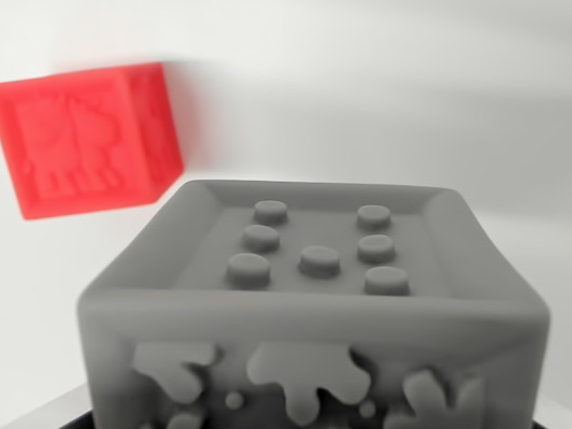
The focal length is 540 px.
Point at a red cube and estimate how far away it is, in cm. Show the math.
Pixel: (89, 138)
Edges: (5, 153), (173, 128)
Apparent size = sqrt((173 - 5)^2 + (153 - 128)^2) = 170 px
True size: about 7.0 cm
Distance from the camera = focal length * true size / apparent size = 540 * 7.0 / 170 = 22.2 cm
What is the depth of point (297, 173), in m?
0.270
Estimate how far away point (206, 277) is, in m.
0.078
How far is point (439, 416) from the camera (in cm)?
7.4
